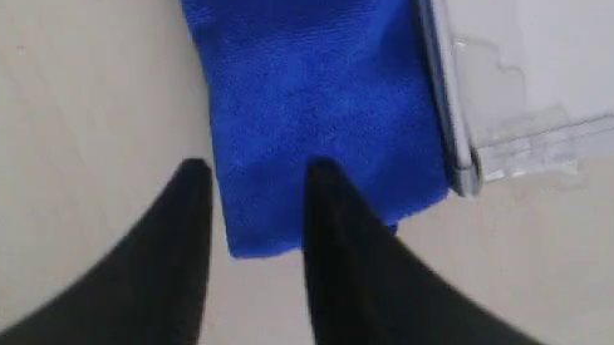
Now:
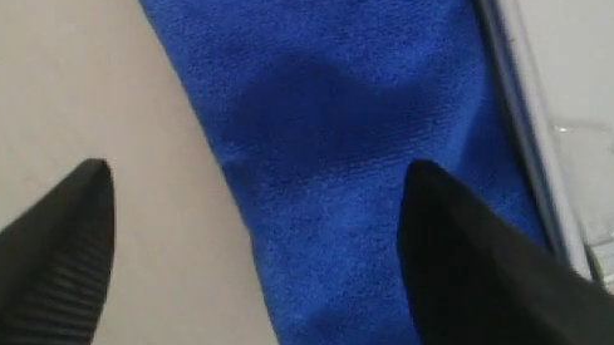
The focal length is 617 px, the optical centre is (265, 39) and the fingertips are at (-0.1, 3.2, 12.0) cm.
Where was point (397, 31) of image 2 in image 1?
out of view
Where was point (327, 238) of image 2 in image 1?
[270, 94]
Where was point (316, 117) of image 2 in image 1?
out of view
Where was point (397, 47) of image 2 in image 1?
out of view
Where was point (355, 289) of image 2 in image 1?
[287, 144]
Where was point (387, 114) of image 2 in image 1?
out of view
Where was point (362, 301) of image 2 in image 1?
[291, 156]
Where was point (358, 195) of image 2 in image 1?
[298, 56]
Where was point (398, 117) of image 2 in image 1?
out of view
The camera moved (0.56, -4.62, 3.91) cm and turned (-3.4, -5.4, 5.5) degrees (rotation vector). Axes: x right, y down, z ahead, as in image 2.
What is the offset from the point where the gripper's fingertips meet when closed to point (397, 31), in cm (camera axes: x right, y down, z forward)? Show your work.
Match in image 1: out of view, so can't triangulate
Depth ≈ 14.4 cm
Right of the camera = (x - centre x) · depth / focal length = (397 - 265) · 14.4 / 617 = 3.1 cm
Down from the camera = (y - centre y) · depth / focal length = (31 - 39) · 14.4 / 617 = -0.2 cm
Offset = (right, down, depth) - fingertips = (3.1, -0.2, 14.4) - (-0.1, 3.2, 12.0) = (3.2, -3.4, 2.4) cm
If I closed now, would that point be between the fingertips? no
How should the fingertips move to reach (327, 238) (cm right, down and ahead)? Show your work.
Match in image 1: (270, 94)
Lens distortion: small
Corrected for the turn = (270, 94) rotated by (3.4, 5.4, -5.5) degrees = (332, 54)
Parallax in y = 54 - 238 = -184 px
Pixels from centre = 54 - 39 = 15 px
Depth = (focal length · move down - pixels from centre · move ahead) / parallax = (617 · (-4.62) - 15 · 3.91) / (-184) = (-2850.54 - 58.65) / (-184) = -2909.19 / (-184) = 15.8 cm
Right of the camera = (x - centre x) · depth / focal length = (327 - 265) · 15.8 / 617 = 1.6 cm
Down from the camera = (y - centre y) · depth / focal length = (238 - 39) · 15.8 / 617 = 5.1 cm
Offset = (right, down, depth) - fingertips = (1.6, 5.1, 15.8) - (-0.1, 3.2, 12.0) = (1.7, 1.9, 3.8) cm
If I closed now, would that point be between the fingertips? no
